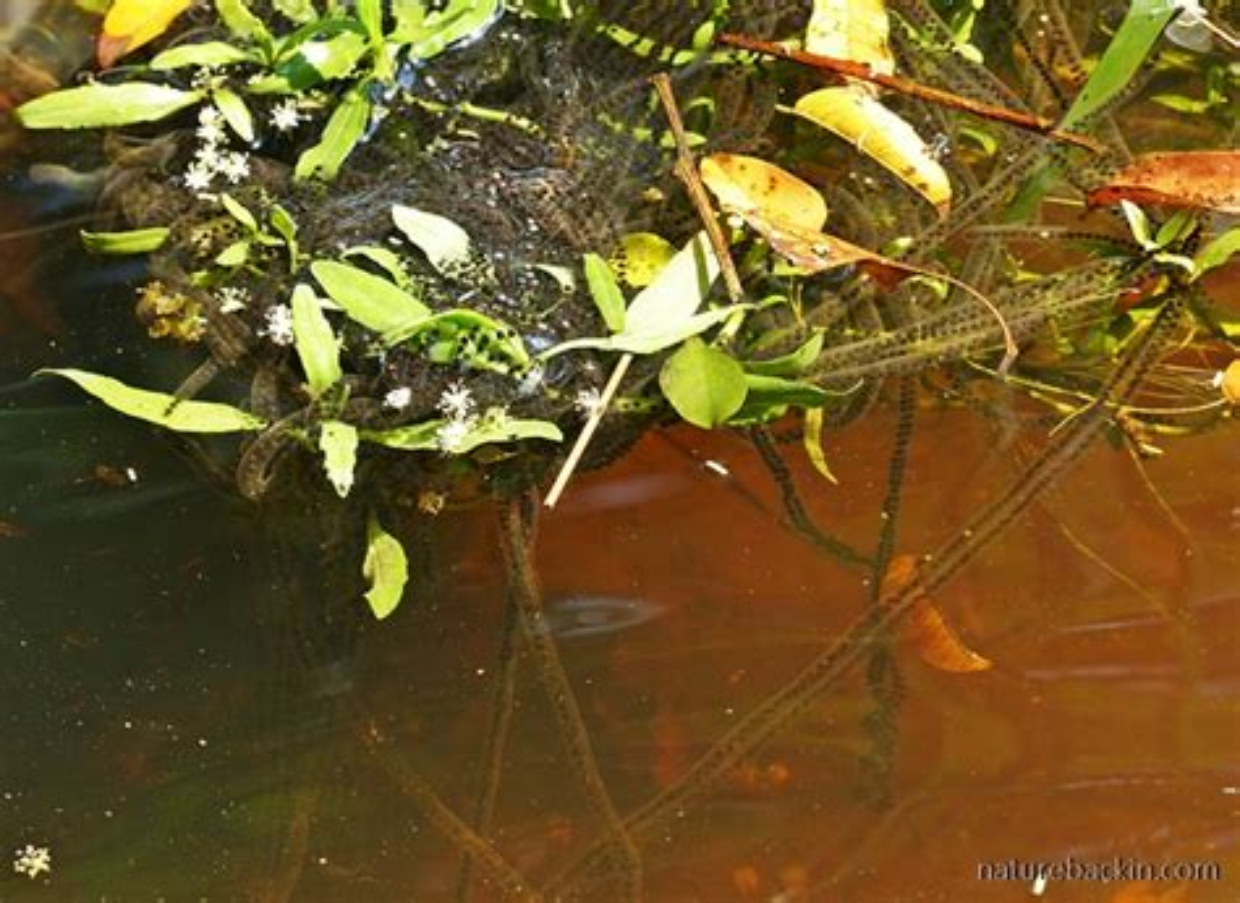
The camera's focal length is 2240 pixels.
**Where along the depth axis is the green leaf at (160,407), counting from the camera? Report lengths in inches.**
22.1

**What distance separates the yellow leaf at (880,137) from the camera? Report lengths in inches.**
23.0

**I want to know how far the dry brown leaf at (762,189) is from the camera. Report lengths in inches.**
22.6

**In this picture, how far from the camera is the bare stick at (914,90)? Report lengths in inches.**
23.1

**What is the depth value of point (773,281)? Report lengths in inches.**
22.9

**How far away from the viewer does point (684,378) sit? Report lengths in inches.**
21.7

**From where this photo was taken, how far away is point (697,668)? Report lengths in inches.**
24.8

